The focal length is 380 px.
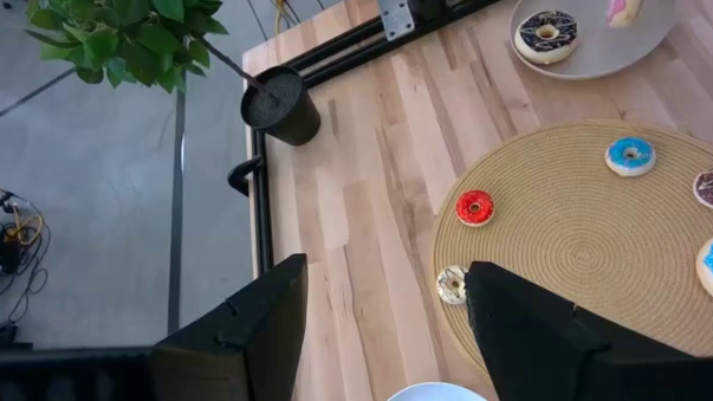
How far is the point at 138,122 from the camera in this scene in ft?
8.329

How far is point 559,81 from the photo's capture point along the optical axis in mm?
539

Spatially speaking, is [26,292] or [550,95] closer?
[550,95]

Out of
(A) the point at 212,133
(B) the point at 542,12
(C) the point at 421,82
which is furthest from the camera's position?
(A) the point at 212,133

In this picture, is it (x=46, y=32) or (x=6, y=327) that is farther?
(x=6, y=327)

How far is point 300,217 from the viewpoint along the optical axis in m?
0.640

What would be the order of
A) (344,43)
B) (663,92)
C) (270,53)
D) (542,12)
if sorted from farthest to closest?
(270,53) > (344,43) > (542,12) > (663,92)

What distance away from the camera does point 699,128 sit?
1.470 ft

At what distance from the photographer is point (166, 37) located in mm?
393

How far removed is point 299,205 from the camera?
2.133 ft

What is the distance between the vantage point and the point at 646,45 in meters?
0.491

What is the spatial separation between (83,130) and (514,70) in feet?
10.447

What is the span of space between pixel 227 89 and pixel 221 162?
1.661 ft

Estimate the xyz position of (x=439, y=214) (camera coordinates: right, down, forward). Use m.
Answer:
(0.116, 0.020, 0.539)

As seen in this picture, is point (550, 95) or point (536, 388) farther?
point (550, 95)

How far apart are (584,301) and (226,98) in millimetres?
2201

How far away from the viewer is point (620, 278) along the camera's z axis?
0.425 metres

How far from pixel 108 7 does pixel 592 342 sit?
437mm

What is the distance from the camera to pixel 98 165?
256.0 cm

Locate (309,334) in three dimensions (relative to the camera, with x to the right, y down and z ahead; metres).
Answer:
(-0.070, 0.196, 0.559)

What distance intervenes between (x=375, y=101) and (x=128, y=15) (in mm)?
395

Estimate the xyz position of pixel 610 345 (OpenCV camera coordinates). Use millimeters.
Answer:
(40, 23, 60)

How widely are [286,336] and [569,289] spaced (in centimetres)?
45.3
